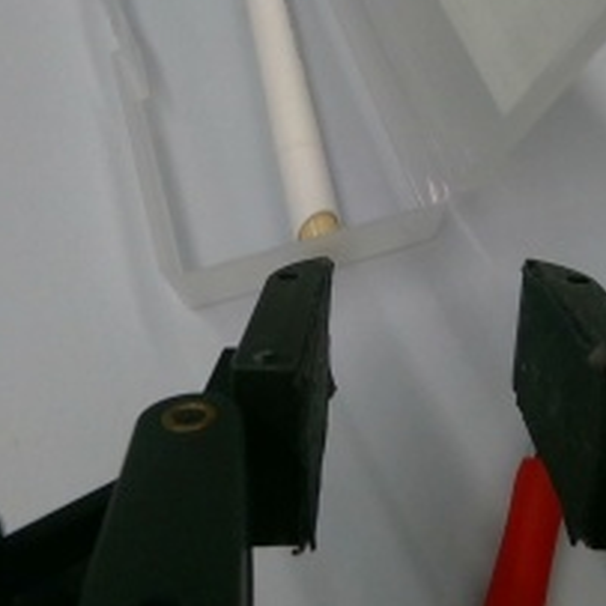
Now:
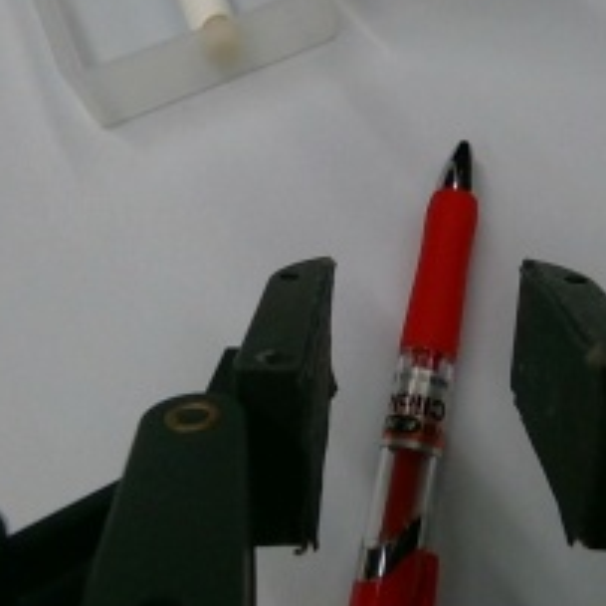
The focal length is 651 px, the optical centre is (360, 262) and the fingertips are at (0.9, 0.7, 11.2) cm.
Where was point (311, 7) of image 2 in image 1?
[421, 220]
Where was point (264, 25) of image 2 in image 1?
[370, 233]
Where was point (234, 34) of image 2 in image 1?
[338, 236]
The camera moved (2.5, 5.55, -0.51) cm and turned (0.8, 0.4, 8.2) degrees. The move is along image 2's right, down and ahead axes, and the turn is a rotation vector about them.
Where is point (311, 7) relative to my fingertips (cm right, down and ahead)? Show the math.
In image 1: (421, 220)
Lens distortion: small
Without the rotation = (421, 220) rotated by (-0.8, -0.4, -8.2) degrees = (410, 221)
Shift in y = 221 - 7 = 214 px
Pixels from centre = 221 - 262 = -41 px
Depth = (focal length * move down - pixels from centre * move ahead) / shift = (651 * 5.55 - (-41) * (-0.51)) / 214 = (3613.05 - 20.91) / 214 = 3592.14 / 214 = 16.8 cm
Right of the camera = (x - centre x) * depth / focal length = (311 - 360) * 16.8 / 651 = -1.3 cm
Down from the camera = (y - centre y) * depth / focal length = (7 - 262) * 16.8 / 651 = -6.6 cm
Offset = (right, down, depth) - fingertips = (-1.3, -6.6, 16.8) - (0.9, 0.7, 11.2) = (-2.2, -7.3, 5.6) cm
Is that point where the fingertips would close? no
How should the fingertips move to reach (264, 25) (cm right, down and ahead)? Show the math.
In image 1: (370, 233)
Lens distortion: small
Without the rotation = (370, 233) rotated by (-0.8, -0.4, -8.2) degrees = (362, 241)
Shift in y = 241 - 25 = 216 px
Pixels from centre = 241 - 262 = -21 px
Depth = (focal length * move down - pixels from centre * move ahead) / shift = (651 * 5.55 - (-21) * (-0.51)) / 216 = (3613.05 - 10.71) / 216 = 3602.34 / 216 = 16.7 cm
Right of the camera = (x - centre x) * depth / focal length = (264 - 360) * 16.7 / 651 = -2.5 cm
Down from the camera = (y - centre y) * depth / focal length = (25 - 262) * 16.7 / 651 = -6.1 cm
Offset = (right, down, depth) - fingertips = (-2.5, -6.1, 16.7) - (0.9, 0.7, 11.2) = (-3.4, -6.8, 5.5) cm
Is that point where the fingertips would close? no
